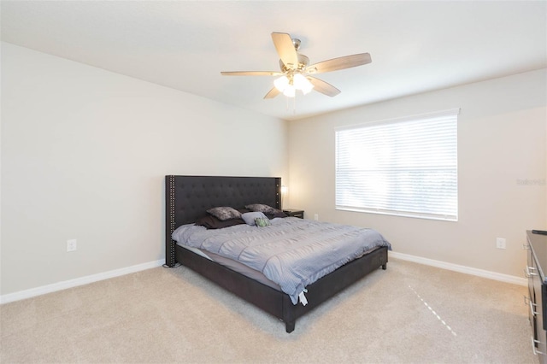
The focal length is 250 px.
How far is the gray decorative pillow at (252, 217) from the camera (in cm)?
364.5
